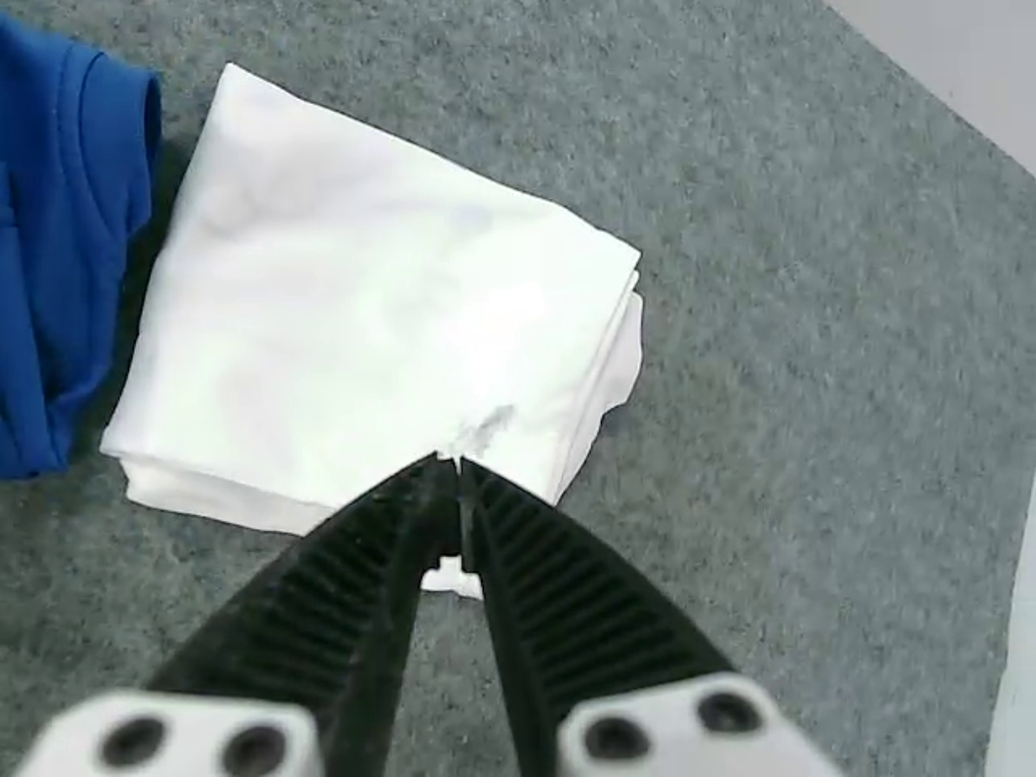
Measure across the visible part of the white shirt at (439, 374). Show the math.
Real size ≈ 16.6 cm
Endpoints: (153, 272), (595, 430)
Apparent size = √((595 - 153)² + (430 - 272)²) = 469 px
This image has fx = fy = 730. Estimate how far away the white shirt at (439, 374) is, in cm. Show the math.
Depth = focal length · real size / apparent size = 730 · 16.6 / 469 = 25.8 cm
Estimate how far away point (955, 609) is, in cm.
39.4
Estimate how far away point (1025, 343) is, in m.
0.424
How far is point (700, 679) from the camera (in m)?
0.082
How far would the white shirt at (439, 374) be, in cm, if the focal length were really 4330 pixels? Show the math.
Depth = focal length · real size / apparent size = 4330 · 16.6 / 469 = 153.3 cm
